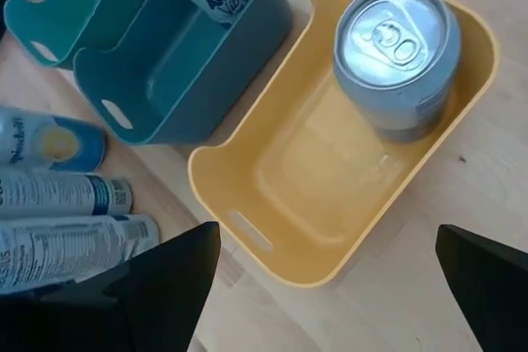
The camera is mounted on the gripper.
(1) Which side of the frame, right or left, is free of the silver soda can seen at column 397, row 52?
Solution: left
(2) Under the rule 'ignore the silver-and-blue soda can seen at column 34, row 140 unless it is the farther of it and the silver soda can seen at column 397, row 52 from the lens', is the silver-and-blue soda can seen at column 34, row 140 ignored?
Solution: no
(3) To guide a person at the camera from the silver soda can seen at column 397, row 52 to the silver-and-blue soda can seen at column 34, row 140, do I say go right or left?
Solution: left
(4) If a portrait-mode effect kept the foreground crisp and blurred the background, which of the silver-and-blue soda can seen at column 34, row 140 or the silver soda can seen at column 397, row 52 would end up blurrier?
Solution: the silver-and-blue soda can
(5) Is the silver-and-blue soda can seen at column 34, row 140 less or more of a hazard to an arm working on the left side of the view than to one on the right?
Solution: more
(6) Zoomed in at the top of this image and scrolling down, which of the silver-and-blue soda can seen at column 34, row 140 or the silver soda can seen at column 397, row 52 comes into view first?
Solution: the silver soda can
